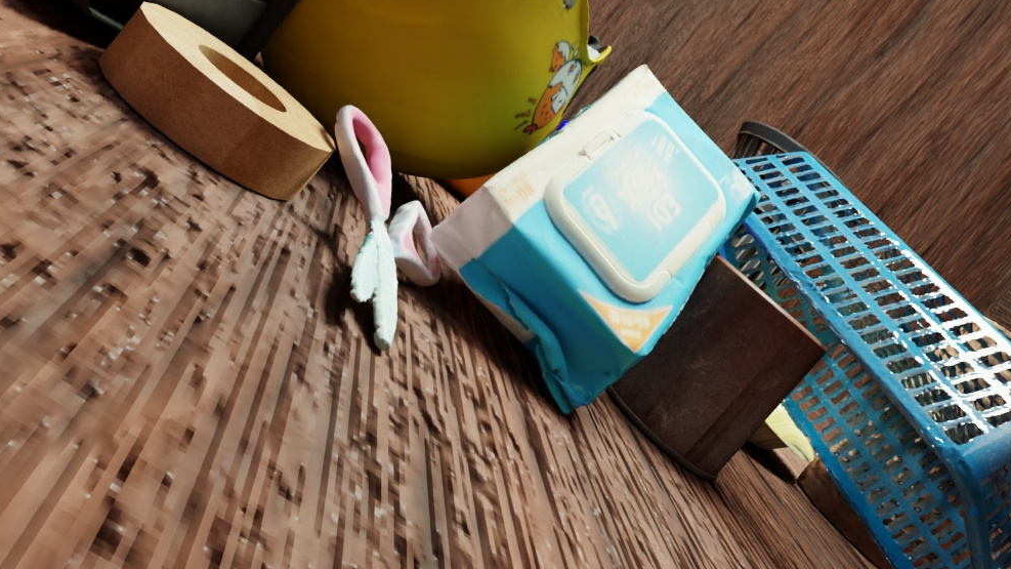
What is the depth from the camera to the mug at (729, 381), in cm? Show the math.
Edge pixels: (776, 304), (655, 445)
Actual span across the line of sight ≈ 11.5 cm
Span in the image = √((776 − 655)² + (445 − 304)²) = 186 px
Focal length ≈ 940 px
Distance from the camera = focal length × actual span ÷ span in the image = 940 × 11.5 ÷ 186 = 58.1 cm
